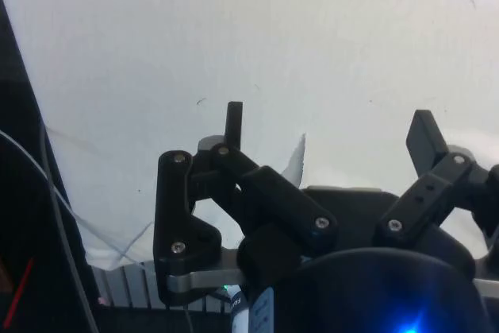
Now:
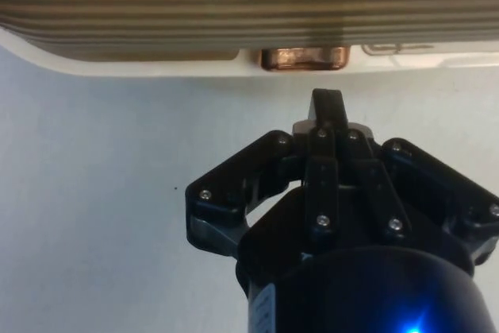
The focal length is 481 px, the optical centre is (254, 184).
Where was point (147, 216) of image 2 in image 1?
out of view
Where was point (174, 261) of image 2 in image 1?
[161, 0]
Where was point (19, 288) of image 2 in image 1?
[45, 33]
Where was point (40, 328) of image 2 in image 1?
[69, 67]
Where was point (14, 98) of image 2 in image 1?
out of view
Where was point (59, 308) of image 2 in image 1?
[79, 49]
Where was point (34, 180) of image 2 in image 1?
out of view
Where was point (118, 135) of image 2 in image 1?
out of view
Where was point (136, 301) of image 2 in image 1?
[137, 39]
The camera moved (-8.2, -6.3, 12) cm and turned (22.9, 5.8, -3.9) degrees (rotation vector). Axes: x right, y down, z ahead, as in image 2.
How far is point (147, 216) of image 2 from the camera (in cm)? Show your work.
Match in image 1: out of view, so can't triangulate
Depth: about 44.2 cm
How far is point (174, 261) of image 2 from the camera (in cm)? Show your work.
Match in image 1: (161, 0)
Lens distortion: small
With the camera's turn undone = (161, 0) rotated by (-22.9, -5.8, 3.9) degrees = (123, 192)
Disparity in y = 192 - 261 = -69 px
Pixels from centre = 192 - 184 = 8 px
Depth = (focal length * move down - pixels from centre * move ahead) / disparity = (481 * (-6.3) - 8 * 12) / (-69) = (-3030.3 - 96) / (-69) = -3126.3 / (-69) = 45.3 cm
